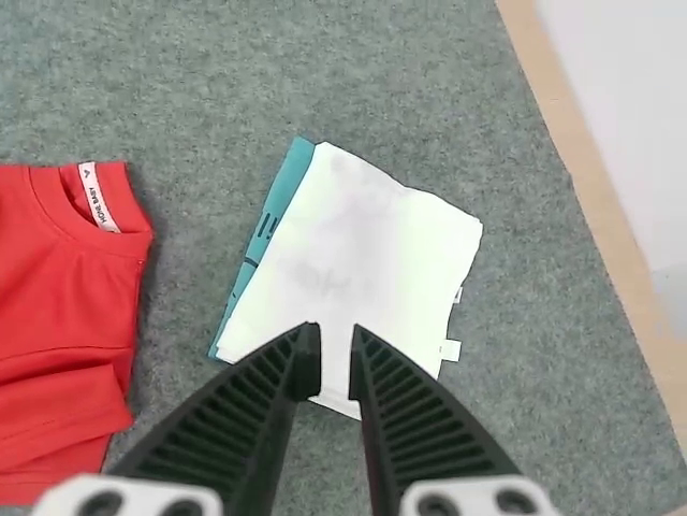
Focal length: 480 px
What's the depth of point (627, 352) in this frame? About 41.5 cm from the camera.
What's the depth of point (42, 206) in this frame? About 30.5 cm from the camera.
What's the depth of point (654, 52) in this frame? About 42.5 cm from the camera.
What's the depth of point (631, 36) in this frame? About 43.8 cm from the camera.
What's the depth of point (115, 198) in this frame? About 31.8 cm from the camera.
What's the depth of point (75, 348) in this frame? About 28.9 cm from the camera.
